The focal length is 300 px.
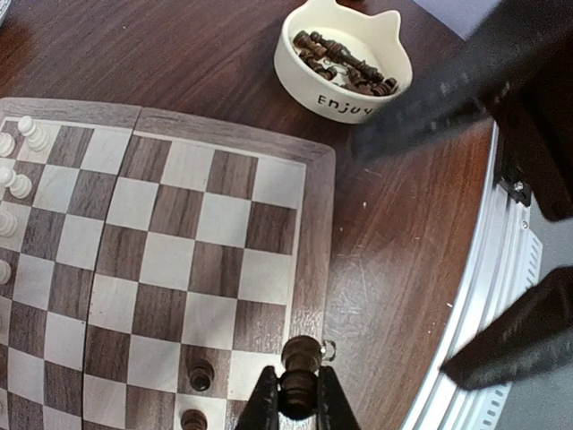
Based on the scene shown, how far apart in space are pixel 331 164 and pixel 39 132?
0.688 feet

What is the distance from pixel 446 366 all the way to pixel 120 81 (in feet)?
0.927

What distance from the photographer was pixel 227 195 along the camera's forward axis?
0.602ft

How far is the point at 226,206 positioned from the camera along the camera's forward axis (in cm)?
18.2

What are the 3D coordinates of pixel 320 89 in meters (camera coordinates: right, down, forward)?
(0.020, -0.105, 0.219)

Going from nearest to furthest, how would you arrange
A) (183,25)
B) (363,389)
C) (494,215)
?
(363,389), (183,25), (494,215)

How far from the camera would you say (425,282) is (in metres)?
0.236

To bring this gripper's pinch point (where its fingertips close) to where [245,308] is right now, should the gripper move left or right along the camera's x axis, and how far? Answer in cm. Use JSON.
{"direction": "left", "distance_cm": 3.0}

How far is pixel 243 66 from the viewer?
241 millimetres

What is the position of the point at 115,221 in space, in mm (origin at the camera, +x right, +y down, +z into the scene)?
(-108, -1, 159)

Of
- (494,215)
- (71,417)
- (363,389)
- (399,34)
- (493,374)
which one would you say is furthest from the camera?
(399,34)

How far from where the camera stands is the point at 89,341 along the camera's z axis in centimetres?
13.8

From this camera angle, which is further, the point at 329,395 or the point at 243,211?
the point at 243,211

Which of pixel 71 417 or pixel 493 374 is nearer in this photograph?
pixel 493 374

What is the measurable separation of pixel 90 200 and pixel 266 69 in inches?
7.22

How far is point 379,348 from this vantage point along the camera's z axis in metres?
0.211

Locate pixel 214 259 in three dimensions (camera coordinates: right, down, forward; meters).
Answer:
(-0.047, 0.021, 0.172)

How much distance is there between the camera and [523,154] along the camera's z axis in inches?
3.71

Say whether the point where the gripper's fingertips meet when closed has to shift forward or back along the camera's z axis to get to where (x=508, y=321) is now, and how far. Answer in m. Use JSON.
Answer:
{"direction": "back", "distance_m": 0.020}

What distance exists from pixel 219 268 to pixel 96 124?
132mm

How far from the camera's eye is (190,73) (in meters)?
0.226

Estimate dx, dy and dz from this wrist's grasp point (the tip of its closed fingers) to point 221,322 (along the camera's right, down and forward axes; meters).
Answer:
(-0.043, 0.004, 0.071)

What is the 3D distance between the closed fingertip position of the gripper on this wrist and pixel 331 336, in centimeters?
11.7

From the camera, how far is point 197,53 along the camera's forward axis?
233 mm

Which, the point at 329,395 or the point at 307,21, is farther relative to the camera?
the point at 307,21

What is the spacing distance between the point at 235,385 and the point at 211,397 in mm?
16

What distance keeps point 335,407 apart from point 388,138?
0.069 m
